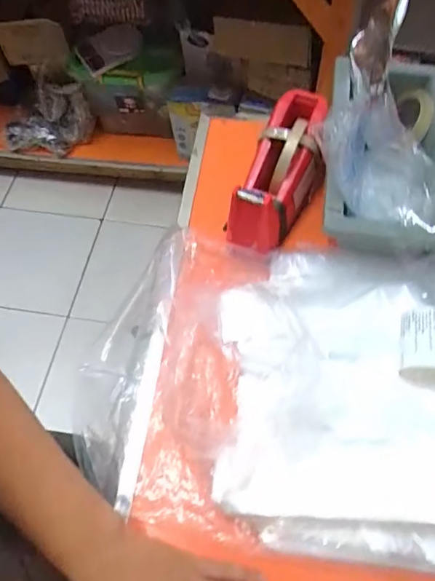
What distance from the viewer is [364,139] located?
51.4cm

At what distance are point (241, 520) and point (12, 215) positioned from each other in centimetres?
160.2

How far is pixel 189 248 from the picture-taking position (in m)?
0.53

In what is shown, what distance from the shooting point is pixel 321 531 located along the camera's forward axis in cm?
41.1

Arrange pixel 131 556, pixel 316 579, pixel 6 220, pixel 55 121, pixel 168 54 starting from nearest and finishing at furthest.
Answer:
pixel 131 556 < pixel 316 579 < pixel 168 54 < pixel 55 121 < pixel 6 220

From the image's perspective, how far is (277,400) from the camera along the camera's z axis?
46.7 centimetres

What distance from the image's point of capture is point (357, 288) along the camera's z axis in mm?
503

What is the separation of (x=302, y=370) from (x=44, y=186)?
150.2cm

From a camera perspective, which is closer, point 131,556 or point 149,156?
point 131,556

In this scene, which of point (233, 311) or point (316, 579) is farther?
point (233, 311)

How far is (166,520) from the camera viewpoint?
43.3cm

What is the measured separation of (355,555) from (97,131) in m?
1.46

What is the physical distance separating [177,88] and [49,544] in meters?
1.32

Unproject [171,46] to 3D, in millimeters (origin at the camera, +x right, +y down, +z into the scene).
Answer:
(-131, -692, 1297)

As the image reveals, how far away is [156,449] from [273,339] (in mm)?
165

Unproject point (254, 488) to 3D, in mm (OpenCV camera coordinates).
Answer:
(35, 184, 424)

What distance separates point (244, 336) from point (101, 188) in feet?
4.35

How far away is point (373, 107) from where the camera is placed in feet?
1.61

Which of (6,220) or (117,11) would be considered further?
(6,220)

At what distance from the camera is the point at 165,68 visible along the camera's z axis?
135.4 cm

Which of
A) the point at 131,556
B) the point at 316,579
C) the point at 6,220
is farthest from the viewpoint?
the point at 6,220

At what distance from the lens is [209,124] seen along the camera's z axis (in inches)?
26.71

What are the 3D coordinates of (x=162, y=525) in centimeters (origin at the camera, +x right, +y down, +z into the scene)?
(-5.2, 22.1, 43.2)
